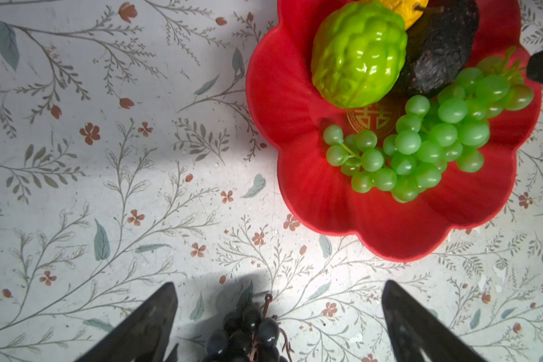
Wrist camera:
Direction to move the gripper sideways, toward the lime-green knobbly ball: right.
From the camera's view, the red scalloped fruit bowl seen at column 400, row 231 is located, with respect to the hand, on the right.
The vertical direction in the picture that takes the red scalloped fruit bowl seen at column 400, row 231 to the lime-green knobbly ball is up.
